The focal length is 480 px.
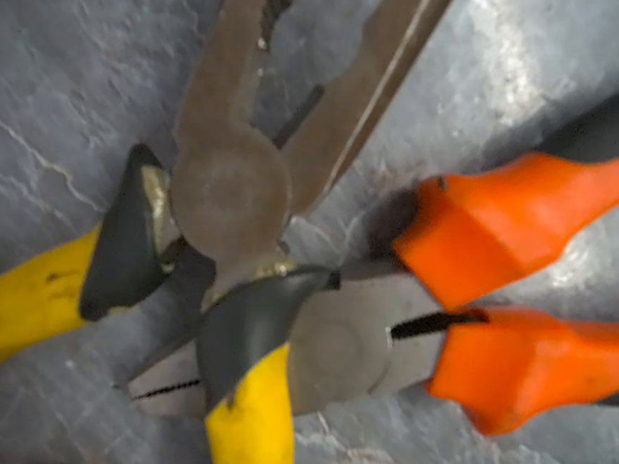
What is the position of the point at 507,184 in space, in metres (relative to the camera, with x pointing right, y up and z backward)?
(0.031, 0.006, -0.081)

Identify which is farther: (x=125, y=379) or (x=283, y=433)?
(x=125, y=379)

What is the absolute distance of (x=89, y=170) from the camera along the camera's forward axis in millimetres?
90

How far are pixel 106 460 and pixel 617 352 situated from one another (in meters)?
0.100

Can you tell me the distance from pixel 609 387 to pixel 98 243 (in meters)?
0.087

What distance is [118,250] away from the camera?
0.230 ft

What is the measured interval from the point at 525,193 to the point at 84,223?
0.258 ft

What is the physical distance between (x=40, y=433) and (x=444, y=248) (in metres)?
0.090

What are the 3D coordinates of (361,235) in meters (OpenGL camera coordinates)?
(0.010, -0.001, -0.097)

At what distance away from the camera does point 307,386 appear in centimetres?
8.5

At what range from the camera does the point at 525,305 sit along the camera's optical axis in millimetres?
101

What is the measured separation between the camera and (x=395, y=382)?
8.6 centimetres

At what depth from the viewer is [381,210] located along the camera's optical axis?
0.096 metres

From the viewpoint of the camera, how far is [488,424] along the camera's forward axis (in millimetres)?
85

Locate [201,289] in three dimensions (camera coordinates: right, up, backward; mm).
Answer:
(-22, -11, -94)

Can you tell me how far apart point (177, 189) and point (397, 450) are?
0.234 feet

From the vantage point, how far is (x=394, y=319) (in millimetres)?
85

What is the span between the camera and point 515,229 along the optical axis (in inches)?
3.09

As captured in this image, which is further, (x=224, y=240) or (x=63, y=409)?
(x=63, y=409)

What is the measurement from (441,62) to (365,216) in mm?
29
